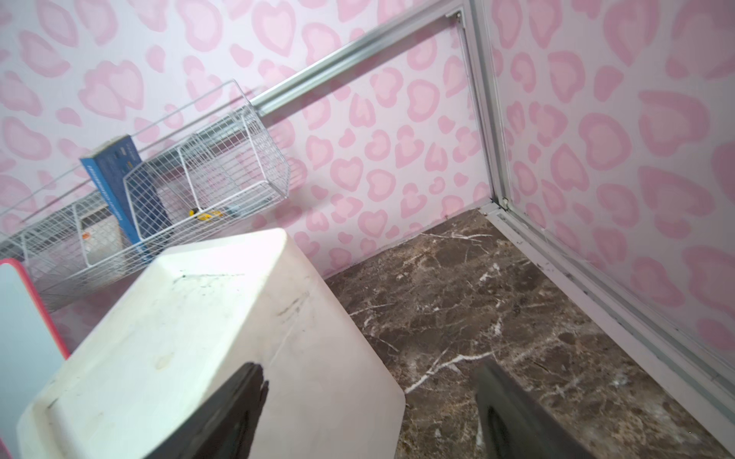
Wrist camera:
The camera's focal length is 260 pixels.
between point (635, 385) and point (180, 287) which is further from camera
(A) point (635, 385)
(B) point (180, 287)
(B)
Tell me the distance from the viewpoint to point (450, 393).
(A) 33 centimetres
(B) 49 centimetres
(C) 72 centimetres
(A)
how far point (235, 378) from point (601, 72)
(A) 103 centimetres
(B) 43 centimetres
(C) 67 centimetres
(B)
Need depth of point (563, 98) from the camera.
(A) 67 centimetres
(B) 35 centimetres
(B)
Would point (601, 72) be farther from the viewpoint than point (235, 378)?
(A) Yes
(B) No
(A)
